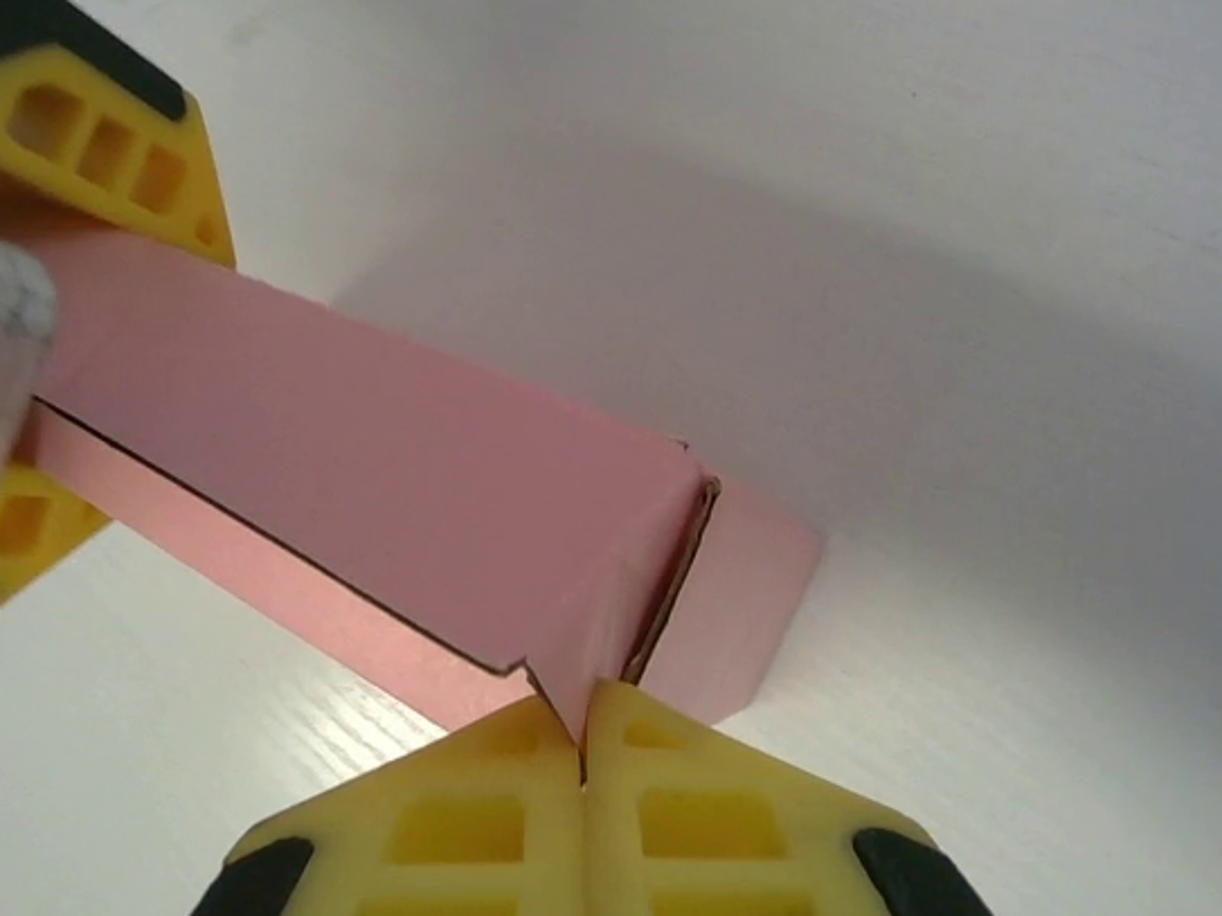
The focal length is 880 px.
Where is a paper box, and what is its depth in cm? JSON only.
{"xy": [473, 536], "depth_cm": 8.8}
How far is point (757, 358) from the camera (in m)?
0.201
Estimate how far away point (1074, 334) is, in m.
0.177
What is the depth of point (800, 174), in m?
0.206
